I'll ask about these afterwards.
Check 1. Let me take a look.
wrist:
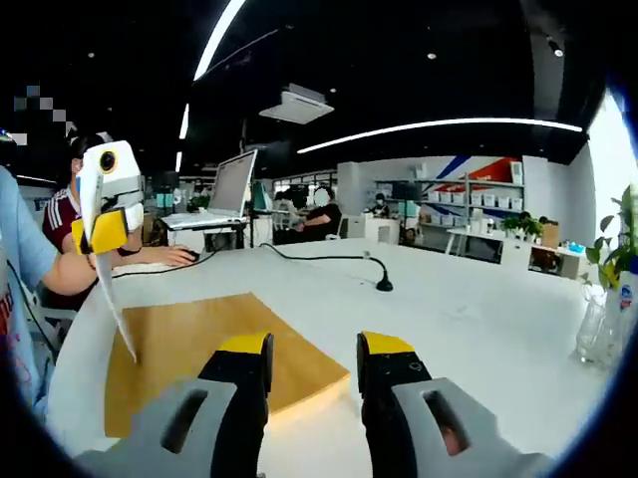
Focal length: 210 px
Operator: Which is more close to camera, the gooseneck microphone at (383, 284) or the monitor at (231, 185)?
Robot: the gooseneck microphone
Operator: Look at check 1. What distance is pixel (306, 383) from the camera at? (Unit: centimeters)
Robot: roughly 13.7 cm
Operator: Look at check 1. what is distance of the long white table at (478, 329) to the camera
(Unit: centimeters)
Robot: roughly 23.1 cm
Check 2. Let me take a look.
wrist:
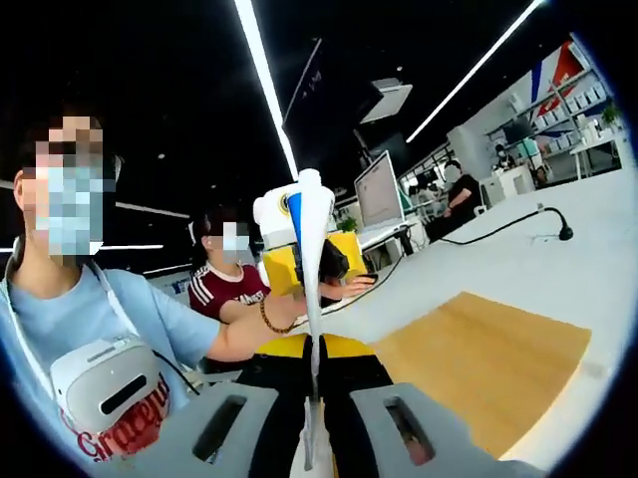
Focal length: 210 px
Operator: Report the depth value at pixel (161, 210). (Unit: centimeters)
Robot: roughly 350.5 cm
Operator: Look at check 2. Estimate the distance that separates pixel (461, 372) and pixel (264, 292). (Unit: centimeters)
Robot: roughly 81.4 cm
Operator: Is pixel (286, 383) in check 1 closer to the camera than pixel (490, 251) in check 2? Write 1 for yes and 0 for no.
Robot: 1
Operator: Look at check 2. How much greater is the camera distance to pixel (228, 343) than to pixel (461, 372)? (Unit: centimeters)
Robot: roughly 24.6 cm
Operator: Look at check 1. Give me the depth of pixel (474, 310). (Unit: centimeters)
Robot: roughly 28.8 cm
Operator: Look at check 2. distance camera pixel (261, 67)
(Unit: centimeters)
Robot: roughly 141.6 cm
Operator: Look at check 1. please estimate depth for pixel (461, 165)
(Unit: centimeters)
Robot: roughly 387.9 cm
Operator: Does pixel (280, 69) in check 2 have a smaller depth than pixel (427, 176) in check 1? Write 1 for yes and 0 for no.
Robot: 1
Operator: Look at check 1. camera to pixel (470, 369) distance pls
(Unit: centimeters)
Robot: roughly 15.4 cm
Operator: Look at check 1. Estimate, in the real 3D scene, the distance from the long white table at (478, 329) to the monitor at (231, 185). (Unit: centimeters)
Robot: roughly 83.2 cm
